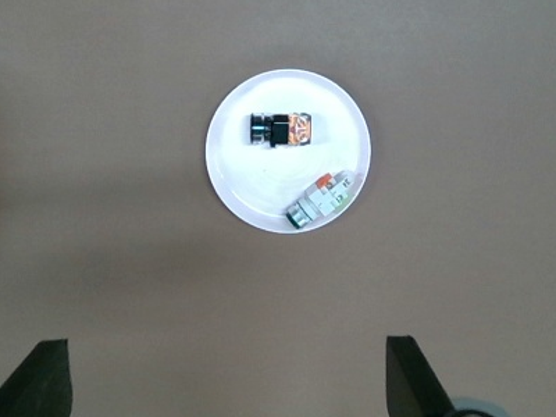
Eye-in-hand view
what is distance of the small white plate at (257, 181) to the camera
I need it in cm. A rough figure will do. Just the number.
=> 62
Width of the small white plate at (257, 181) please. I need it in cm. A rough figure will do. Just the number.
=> 18
